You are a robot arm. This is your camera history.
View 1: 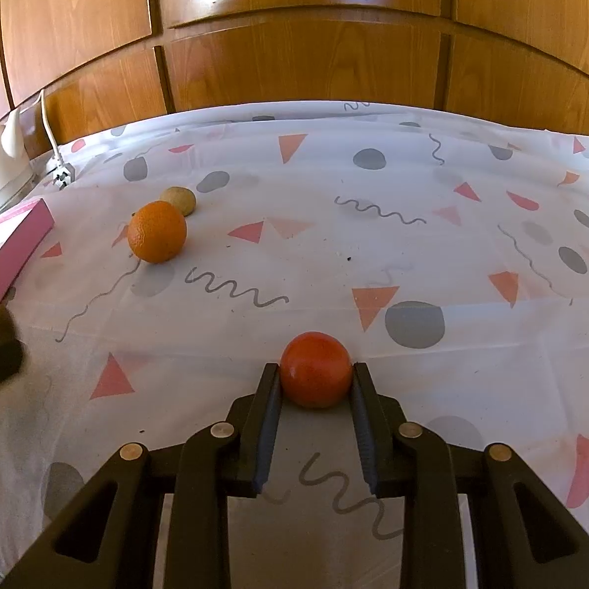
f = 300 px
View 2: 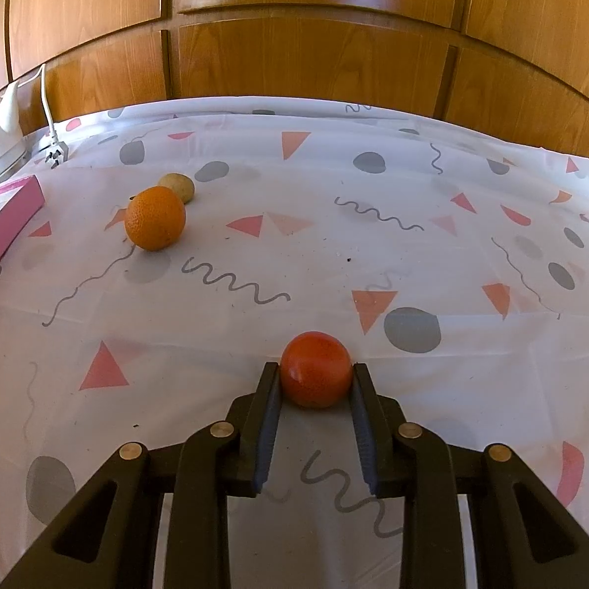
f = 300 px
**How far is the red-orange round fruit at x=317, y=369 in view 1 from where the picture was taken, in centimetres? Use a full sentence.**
From where the picture was taken, the red-orange round fruit at x=317, y=369 in view 1 is about 10.7 cm away.

